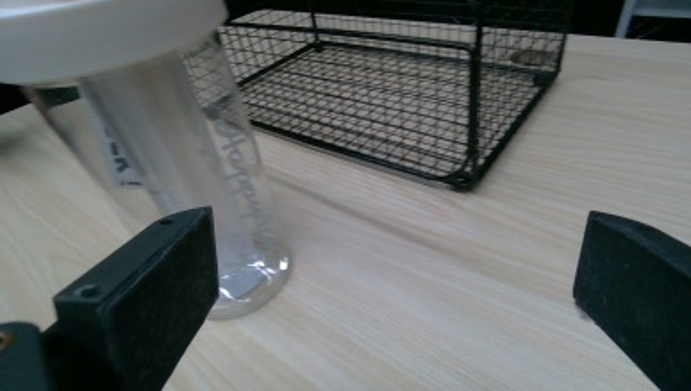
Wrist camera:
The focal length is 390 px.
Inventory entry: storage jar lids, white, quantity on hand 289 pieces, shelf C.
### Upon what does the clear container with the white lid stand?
The clear container stands on a light wood-grain surface.

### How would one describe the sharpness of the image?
Somewhat soft and grainy

### Point <47, 150> or the bottle at <179, 158>: which one is farther away from the camera?
Point <47, 150> is deeper.

### Which is more close to camera, point <404, 216> or the basket at <399, 86>?
Point <404, 216>, it seems.

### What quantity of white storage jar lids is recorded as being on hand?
289 pieces

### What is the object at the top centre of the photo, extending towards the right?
A black wire mesh basket

